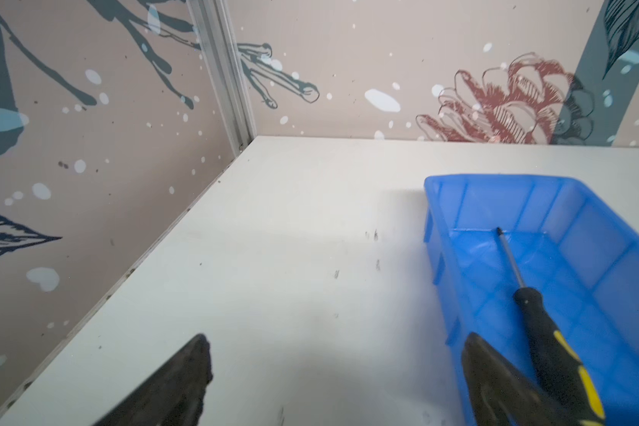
Operator: Estimate the vertical offset, in the gripper's own frame, from the end-effector axis to the screwdriver. Measure in cm.
Robot: 6.1 cm down
Operator: Say the depth of the screwdriver. Measure in cm.
Robot: Approximately 14.4 cm
Operator: How deep is the blue bin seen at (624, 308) relative to the fingertips, in the gripper's pointing direction? Measure in cm.
Robot: Approximately 6.2 cm
